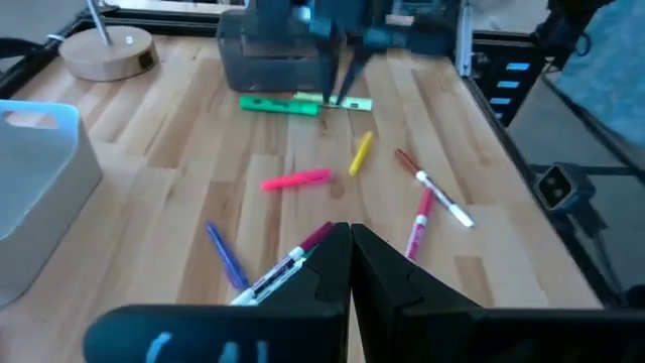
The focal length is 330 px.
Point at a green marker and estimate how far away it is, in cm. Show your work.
Pixel: (254, 104)
Opposite edges: (239, 102), (320, 109)
Apparent size = √((320 - 239)² + (109 - 102)²) = 81 px
Real size ≈ 12.2 cm
Depth = focal length × real size / apparent size = 330 × 12.2 / 81 = 49.7 cm
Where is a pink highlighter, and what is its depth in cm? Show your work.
Pixel: (318, 175)
Opposite edges: (261, 184), (330, 174)
Apparent size = √((330 - 261)² + (184 - 174)²) = 70 px
Real size ≈ 8.5 cm
Depth = focal length × real size / apparent size = 330 × 8.5 / 70 = 40.1 cm
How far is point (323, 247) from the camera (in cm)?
8.5
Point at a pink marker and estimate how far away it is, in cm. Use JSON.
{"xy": [417, 233], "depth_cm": 34.8}
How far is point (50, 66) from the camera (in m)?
0.540
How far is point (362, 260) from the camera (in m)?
0.084
